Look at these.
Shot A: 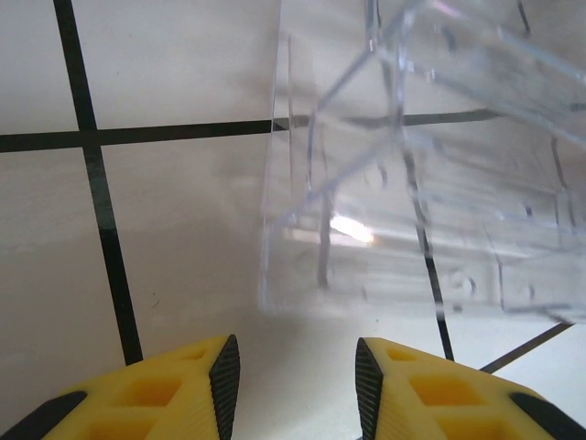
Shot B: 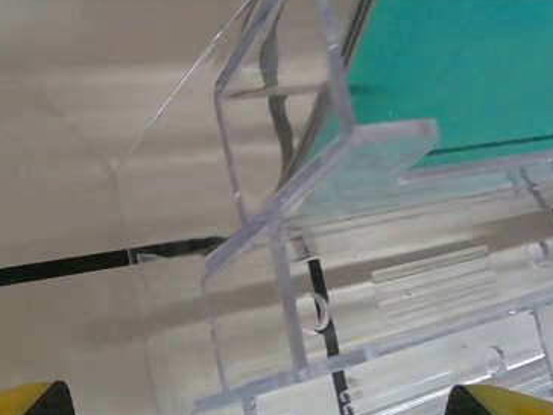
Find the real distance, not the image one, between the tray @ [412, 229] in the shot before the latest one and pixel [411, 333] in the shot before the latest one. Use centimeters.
approx. 3.6 cm
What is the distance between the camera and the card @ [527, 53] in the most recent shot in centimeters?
approx. 8.2 cm
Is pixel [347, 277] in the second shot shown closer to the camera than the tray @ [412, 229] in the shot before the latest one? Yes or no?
no
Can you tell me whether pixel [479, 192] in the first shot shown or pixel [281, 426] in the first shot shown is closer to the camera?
pixel [281, 426] in the first shot shown
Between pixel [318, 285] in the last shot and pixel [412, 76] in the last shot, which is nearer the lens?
pixel [412, 76] in the last shot
